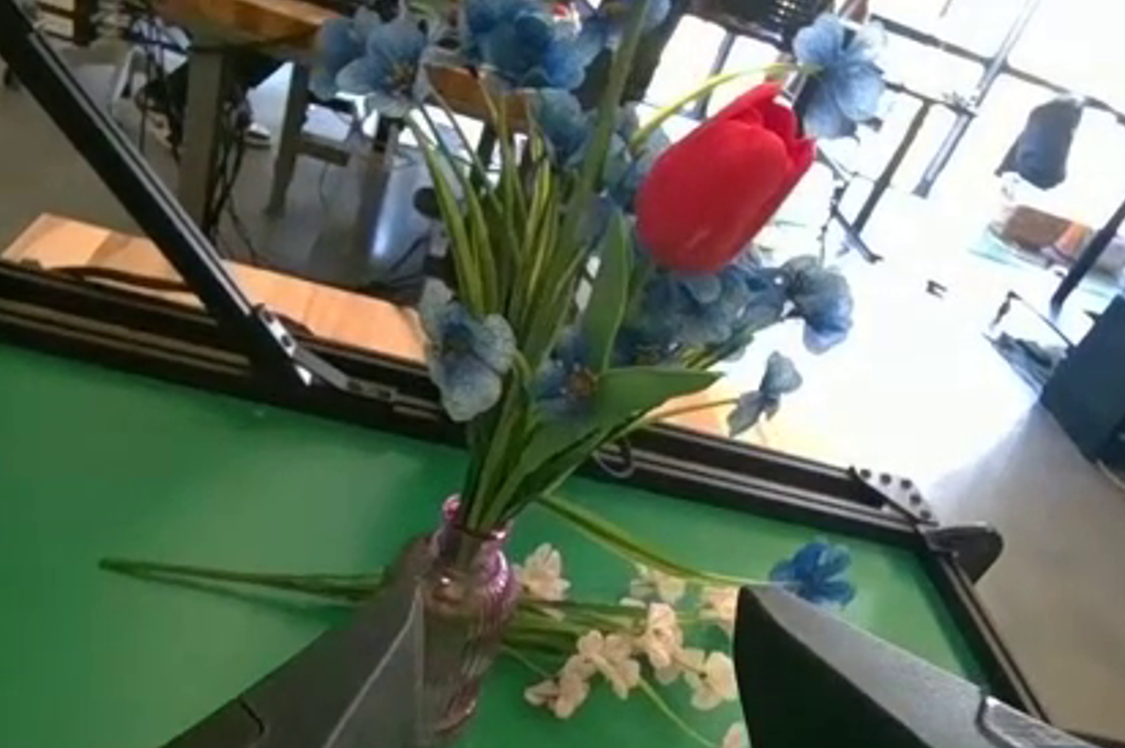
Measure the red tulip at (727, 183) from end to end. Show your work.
Physical span: about 4.5 cm
Opposite edges: (644, 244), (801, 130)
Apparent span = sqrt((801 - 644)^2 + (244 - 130)^2) = 194 px
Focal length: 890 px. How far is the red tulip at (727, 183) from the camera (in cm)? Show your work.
Depth = focal length * physical span / apparent span = 890 * 4.5 / 194 = 20.6 cm
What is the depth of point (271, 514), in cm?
52.2
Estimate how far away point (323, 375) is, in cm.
60.6
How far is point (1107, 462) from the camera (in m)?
3.193
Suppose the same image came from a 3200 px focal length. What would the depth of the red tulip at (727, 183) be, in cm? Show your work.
Depth = focal length * physical span / apparent span = 3200 * 4.5 / 194 = 74.2 cm
